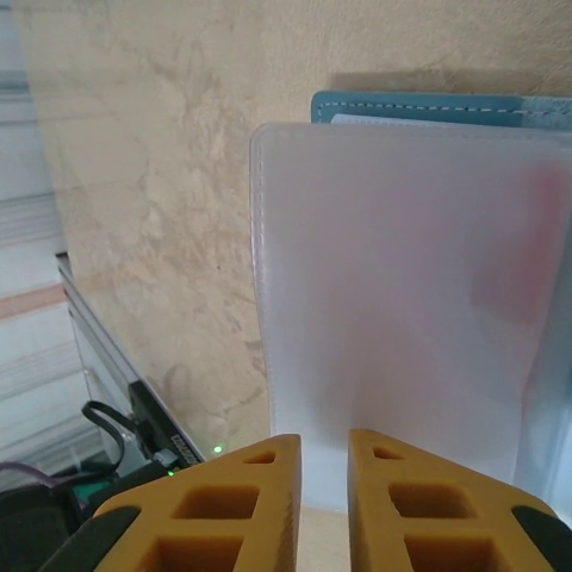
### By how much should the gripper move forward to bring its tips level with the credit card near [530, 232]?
around 12 mm

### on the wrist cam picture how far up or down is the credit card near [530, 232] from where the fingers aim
up 42 mm

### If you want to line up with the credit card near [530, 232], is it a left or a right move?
right

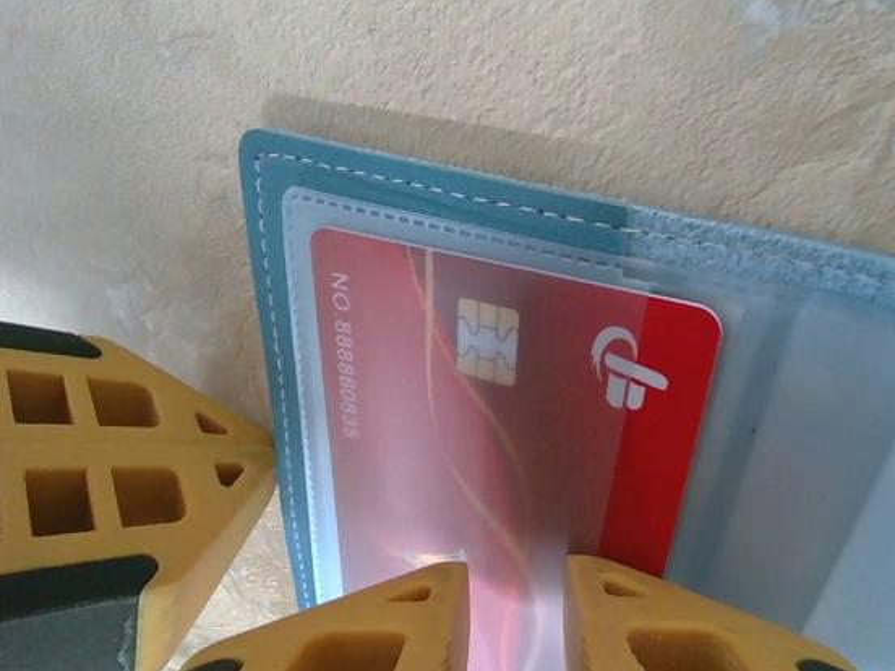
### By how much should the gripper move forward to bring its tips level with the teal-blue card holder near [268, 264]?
around 24 mm

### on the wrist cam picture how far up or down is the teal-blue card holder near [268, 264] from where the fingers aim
up 41 mm

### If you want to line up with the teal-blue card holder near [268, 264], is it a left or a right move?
left

